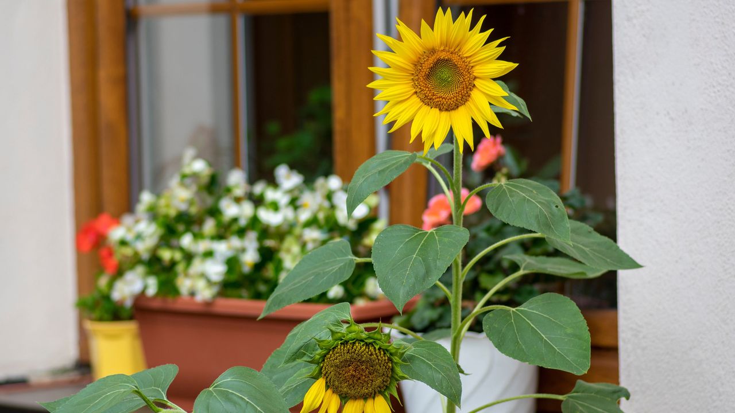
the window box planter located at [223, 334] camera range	1.76 m
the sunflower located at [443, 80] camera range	1.19 m
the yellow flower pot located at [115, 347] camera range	1.93 m
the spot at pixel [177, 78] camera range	2.09 m
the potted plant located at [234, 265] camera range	1.79 m
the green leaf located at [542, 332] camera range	1.21 m
